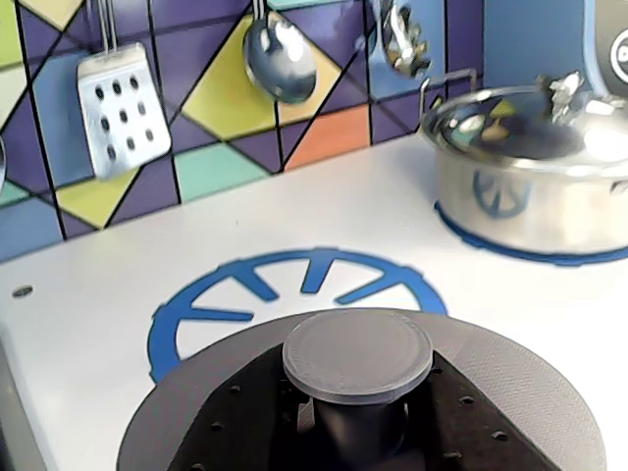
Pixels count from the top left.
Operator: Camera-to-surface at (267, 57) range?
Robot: About 309 mm.
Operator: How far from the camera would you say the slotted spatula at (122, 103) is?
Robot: Depth: 278 mm.
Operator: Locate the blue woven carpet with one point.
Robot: The camera can't see the blue woven carpet from here.
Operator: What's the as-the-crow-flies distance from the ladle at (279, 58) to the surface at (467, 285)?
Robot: They're about 151 mm apart.
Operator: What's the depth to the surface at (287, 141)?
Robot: Depth: 353 mm.
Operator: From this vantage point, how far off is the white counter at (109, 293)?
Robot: Looks like 248 mm.
